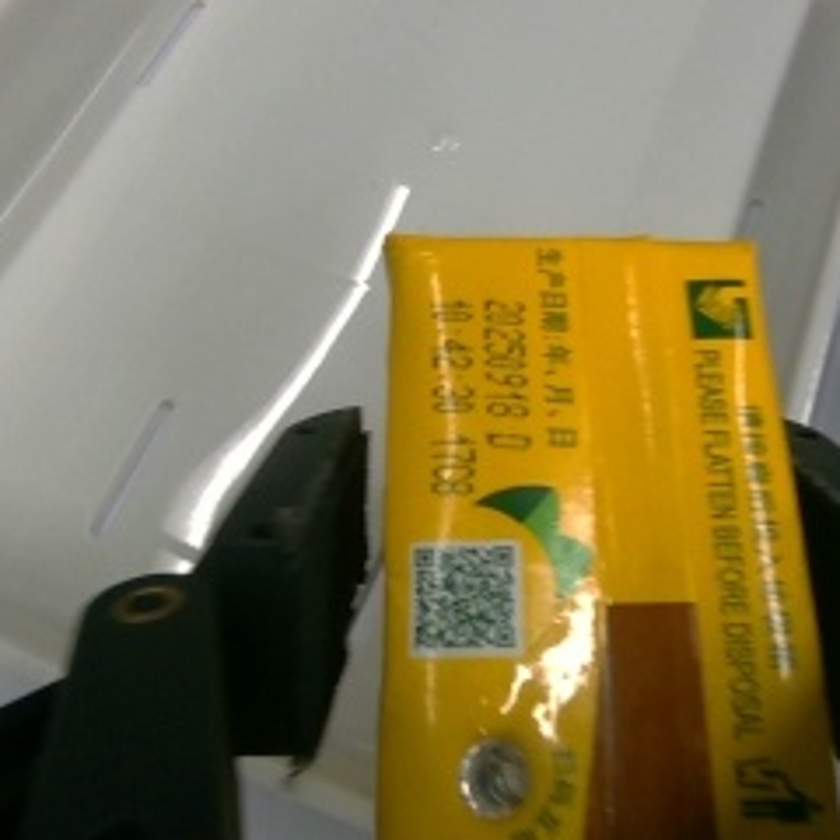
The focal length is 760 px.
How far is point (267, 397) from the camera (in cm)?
18.9
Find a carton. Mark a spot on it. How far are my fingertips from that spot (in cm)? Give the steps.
Where the fingertips would meet: at (544, 470), depth ≈ 11.4 cm
Carton: at (579, 460), depth ≈ 7.5 cm
Ahead = object depth - fingertip depth = 7.5 - 11.4 = -3.9 cm
Right of the fingertips ≈ 0.0 cm
Down from the fingertips ≈ -0.4 cm
Total distance = √(ahead² + right² + down²) = √((-3.9)² + 0.0² + (-0.4)²) = 3.9 cm
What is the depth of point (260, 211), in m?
0.206
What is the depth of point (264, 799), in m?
0.160
